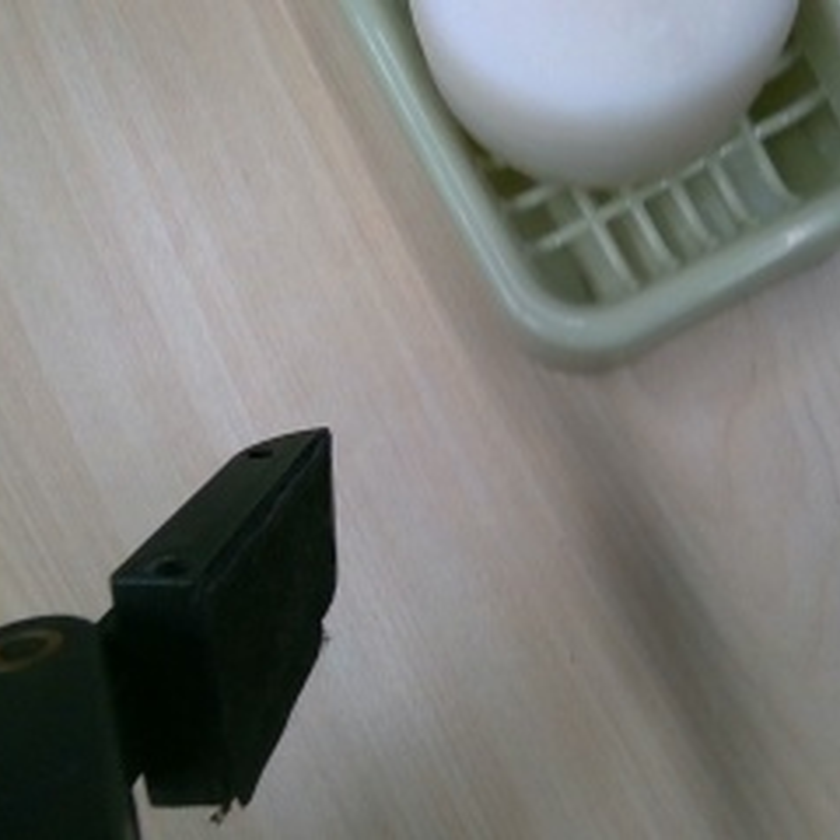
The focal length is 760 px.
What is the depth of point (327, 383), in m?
0.17
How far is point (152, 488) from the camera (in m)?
0.17
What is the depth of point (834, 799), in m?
0.17
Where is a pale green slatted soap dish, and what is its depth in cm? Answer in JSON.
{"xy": [610, 264], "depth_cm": 15.4}
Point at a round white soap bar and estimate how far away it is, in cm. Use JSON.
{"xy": [596, 89], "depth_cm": 11.6}
